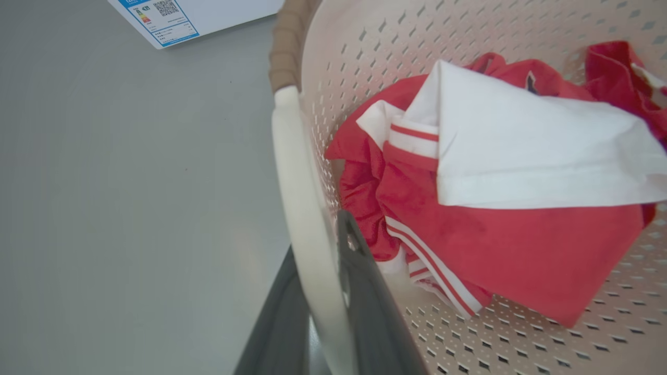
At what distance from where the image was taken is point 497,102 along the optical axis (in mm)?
109

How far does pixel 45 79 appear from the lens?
0.406m

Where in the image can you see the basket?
(364, 62)

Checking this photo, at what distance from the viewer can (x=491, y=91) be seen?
0.110 m

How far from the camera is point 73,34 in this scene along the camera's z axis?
0.414 m

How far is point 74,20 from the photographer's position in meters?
0.416
